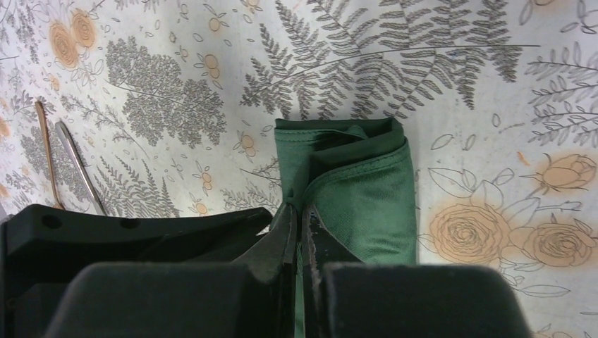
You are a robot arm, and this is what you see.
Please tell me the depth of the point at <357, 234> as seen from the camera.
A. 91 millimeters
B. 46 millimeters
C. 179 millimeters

C.

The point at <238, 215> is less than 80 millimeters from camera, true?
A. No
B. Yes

A.

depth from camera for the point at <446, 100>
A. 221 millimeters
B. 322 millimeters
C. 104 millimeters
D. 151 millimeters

D.

